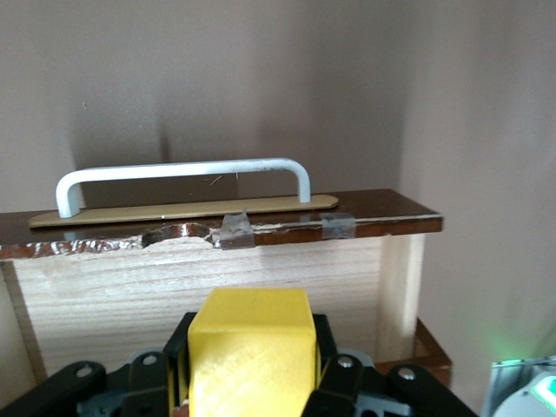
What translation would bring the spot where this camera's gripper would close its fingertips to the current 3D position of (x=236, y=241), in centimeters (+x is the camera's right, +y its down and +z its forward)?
(-1.5, -4.1, 3.5)

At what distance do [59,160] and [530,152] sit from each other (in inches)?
21.27

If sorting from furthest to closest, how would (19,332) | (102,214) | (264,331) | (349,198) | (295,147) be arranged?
(295,147) → (19,332) → (349,198) → (102,214) → (264,331)

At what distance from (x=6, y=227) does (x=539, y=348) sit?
2.227ft

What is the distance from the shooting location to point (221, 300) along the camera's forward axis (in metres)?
0.154

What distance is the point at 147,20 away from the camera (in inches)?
12.56

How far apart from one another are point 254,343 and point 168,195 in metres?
0.282

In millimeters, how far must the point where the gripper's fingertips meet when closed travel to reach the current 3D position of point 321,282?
135

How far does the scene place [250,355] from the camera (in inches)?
5.13

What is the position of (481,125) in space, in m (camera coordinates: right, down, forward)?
(0.234, -0.098, 0.386)

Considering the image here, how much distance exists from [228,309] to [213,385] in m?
0.029

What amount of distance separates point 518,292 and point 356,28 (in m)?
0.419

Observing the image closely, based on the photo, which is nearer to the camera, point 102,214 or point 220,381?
point 220,381

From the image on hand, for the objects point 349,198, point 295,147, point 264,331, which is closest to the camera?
point 264,331

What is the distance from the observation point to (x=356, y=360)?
11.5 cm

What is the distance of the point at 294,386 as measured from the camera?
132mm

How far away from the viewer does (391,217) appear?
0.205 m

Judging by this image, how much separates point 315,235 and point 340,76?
0.222 metres

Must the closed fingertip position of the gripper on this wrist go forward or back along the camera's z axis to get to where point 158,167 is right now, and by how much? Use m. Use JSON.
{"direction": "forward", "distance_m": 0.054}

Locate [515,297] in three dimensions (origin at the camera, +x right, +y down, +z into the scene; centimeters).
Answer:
(33.5, 12.5, 47.4)

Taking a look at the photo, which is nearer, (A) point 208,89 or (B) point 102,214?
(B) point 102,214

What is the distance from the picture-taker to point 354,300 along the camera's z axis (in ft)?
0.979

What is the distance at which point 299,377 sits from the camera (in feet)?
0.430

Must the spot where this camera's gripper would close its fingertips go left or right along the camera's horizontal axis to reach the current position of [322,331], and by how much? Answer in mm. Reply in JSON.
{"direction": "right", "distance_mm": 28}

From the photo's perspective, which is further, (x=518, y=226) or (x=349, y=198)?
(x=518, y=226)

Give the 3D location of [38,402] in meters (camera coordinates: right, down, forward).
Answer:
(-0.068, 0.055, 0.094)

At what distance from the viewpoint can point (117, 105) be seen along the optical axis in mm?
341
